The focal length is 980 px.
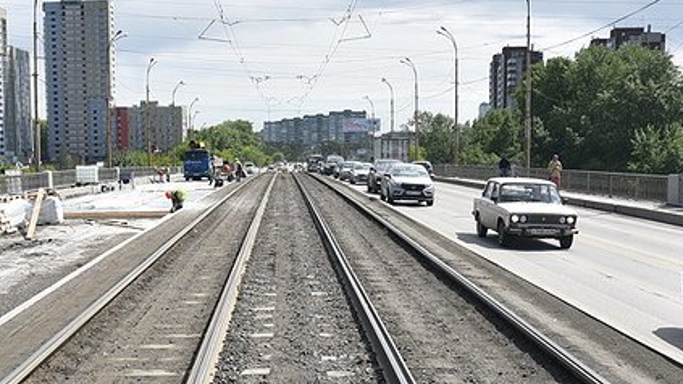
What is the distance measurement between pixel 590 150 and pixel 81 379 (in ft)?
229

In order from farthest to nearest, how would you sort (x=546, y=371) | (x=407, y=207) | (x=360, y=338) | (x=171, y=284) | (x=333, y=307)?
(x=407, y=207) → (x=171, y=284) → (x=333, y=307) → (x=360, y=338) → (x=546, y=371)

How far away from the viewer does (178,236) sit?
85.0 feet

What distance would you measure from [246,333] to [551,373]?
12.2ft

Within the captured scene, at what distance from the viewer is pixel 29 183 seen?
46.4m

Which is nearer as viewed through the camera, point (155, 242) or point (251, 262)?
point (251, 262)

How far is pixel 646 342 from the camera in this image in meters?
11.0

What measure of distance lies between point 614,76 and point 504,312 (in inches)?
2722

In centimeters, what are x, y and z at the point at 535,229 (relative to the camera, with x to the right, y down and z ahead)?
(442, 88, 2272)

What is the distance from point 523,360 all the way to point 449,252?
1167 cm

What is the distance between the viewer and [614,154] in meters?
72.2

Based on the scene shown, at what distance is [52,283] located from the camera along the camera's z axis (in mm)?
16962

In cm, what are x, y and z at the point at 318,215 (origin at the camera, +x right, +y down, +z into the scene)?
(-82, 84, 3457)

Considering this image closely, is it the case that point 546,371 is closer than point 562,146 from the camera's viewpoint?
Yes

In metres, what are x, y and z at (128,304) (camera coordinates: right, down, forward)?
(-3.10, 1.63, 14.00)

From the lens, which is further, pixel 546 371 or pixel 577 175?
pixel 577 175

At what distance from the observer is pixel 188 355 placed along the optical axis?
33.3ft

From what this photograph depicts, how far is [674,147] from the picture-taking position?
60.1 metres

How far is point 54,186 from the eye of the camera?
52824mm

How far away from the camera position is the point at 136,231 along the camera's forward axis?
96.1 feet

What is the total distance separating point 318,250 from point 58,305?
8812 mm

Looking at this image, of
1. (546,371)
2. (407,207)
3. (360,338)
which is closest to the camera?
(546,371)

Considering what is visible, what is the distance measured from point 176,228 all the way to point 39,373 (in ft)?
68.0
